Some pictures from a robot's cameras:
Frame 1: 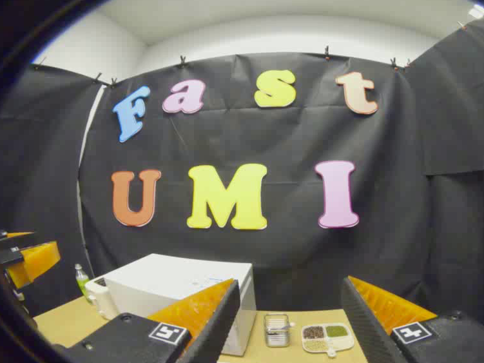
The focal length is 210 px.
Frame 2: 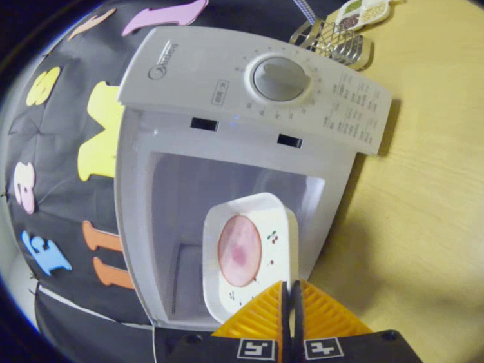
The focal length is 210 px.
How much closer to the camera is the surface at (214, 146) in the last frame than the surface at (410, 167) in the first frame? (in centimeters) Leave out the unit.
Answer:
51.1
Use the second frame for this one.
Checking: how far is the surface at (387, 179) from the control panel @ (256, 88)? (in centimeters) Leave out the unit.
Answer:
15.9
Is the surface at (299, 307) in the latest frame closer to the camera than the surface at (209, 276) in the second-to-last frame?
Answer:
yep
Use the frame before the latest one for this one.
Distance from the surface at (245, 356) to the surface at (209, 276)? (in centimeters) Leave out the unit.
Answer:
31.3
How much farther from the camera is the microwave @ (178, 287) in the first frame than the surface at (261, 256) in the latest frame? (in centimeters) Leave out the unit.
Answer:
31.2
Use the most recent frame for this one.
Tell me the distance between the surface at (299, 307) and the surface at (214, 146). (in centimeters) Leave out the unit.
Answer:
15.2
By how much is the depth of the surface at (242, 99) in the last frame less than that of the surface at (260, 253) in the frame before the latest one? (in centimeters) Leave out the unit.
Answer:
68.9
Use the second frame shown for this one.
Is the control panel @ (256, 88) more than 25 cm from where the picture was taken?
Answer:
nope
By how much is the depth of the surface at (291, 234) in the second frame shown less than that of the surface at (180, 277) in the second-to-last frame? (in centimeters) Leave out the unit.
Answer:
40.4
